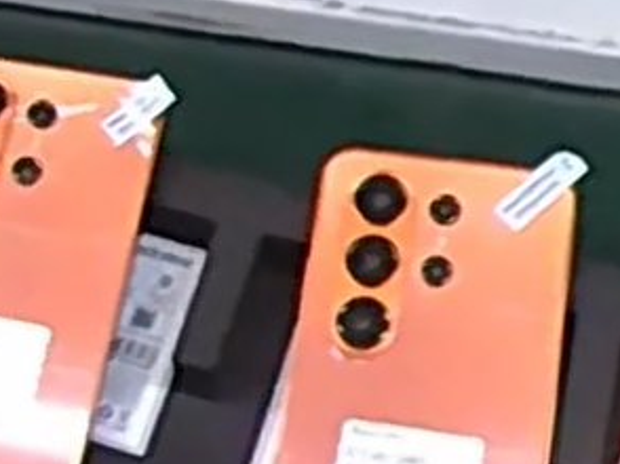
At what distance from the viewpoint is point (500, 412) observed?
47.6cm

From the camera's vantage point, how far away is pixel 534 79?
55.0 centimetres

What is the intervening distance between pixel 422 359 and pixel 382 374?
0.013m

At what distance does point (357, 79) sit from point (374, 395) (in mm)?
122

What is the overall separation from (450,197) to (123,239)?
10.1cm

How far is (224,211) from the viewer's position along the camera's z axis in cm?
51.1

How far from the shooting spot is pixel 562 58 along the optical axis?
1.806 feet

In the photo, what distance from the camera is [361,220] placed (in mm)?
494

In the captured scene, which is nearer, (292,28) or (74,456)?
(74,456)

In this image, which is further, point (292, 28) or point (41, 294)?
point (292, 28)

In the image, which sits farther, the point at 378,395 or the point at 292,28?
the point at 292,28

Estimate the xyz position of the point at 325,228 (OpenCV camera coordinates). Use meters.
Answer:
(0.005, -0.001, 0.491)

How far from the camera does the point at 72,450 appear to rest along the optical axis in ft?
1.589

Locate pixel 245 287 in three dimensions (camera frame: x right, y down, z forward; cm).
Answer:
(-2.0, 1.7, 50.2)

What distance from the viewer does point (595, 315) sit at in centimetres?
49.0

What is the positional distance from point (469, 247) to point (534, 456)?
0.066 metres

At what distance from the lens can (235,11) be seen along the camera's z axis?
56.3cm

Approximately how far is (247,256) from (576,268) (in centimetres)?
10.0

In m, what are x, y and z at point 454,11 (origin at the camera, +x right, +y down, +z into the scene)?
(0.049, -0.075, 0.564)

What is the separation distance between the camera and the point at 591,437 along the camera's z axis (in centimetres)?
47.5

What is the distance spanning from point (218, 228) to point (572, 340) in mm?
113
